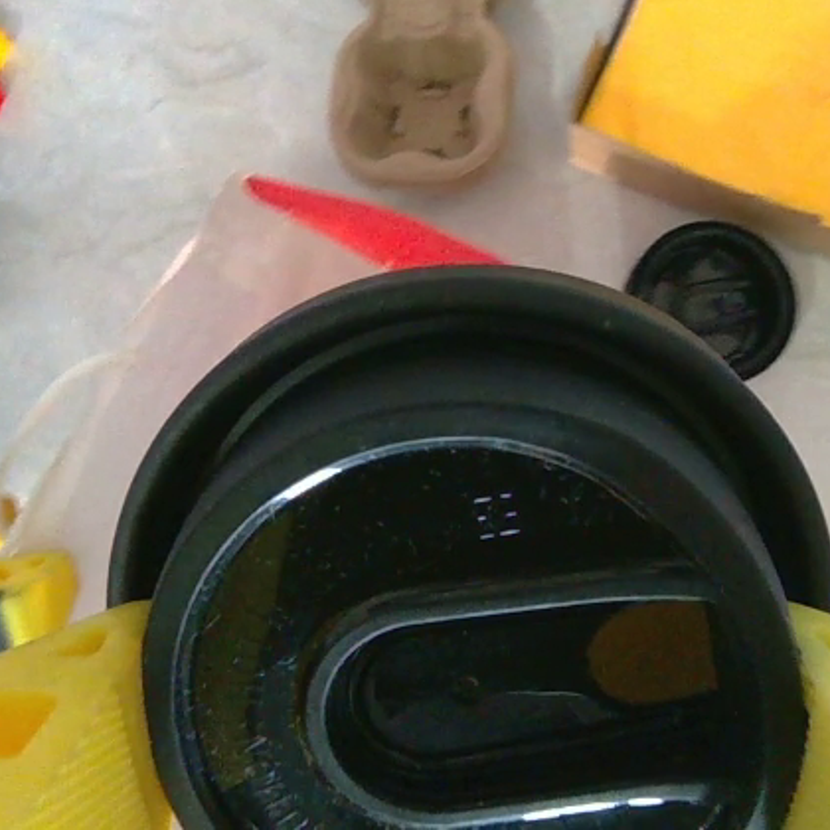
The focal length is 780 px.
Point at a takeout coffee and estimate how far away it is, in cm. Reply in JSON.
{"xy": [477, 475], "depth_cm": 7.6}
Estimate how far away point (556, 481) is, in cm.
7.5
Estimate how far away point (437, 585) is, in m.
0.079
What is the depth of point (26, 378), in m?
0.539
